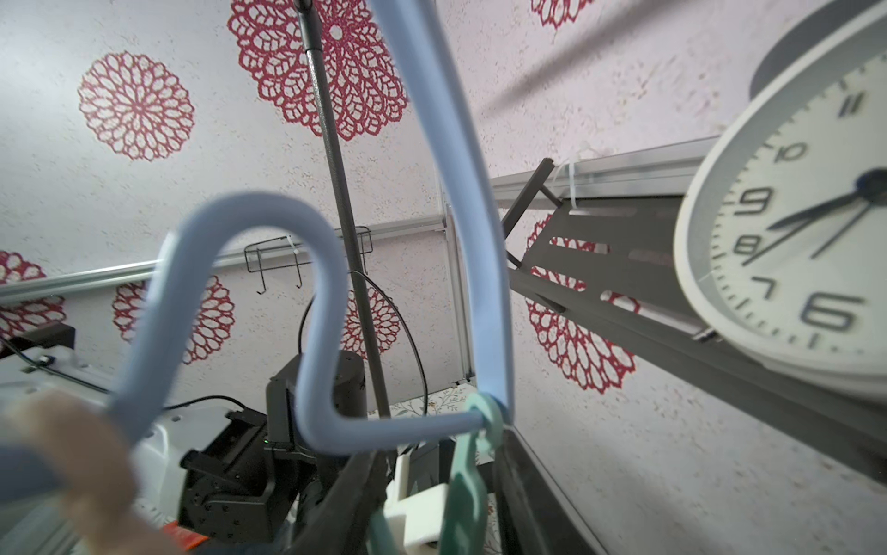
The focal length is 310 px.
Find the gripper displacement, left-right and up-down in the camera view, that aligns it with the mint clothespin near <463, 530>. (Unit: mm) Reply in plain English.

You'd go 6 mm right and 2 mm down.

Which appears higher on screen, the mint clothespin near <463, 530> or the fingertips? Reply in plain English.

The fingertips are higher in the image.

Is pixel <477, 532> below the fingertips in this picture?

Yes.

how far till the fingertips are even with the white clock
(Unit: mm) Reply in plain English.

34 mm ahead.

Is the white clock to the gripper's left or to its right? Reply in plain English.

I'd say right.

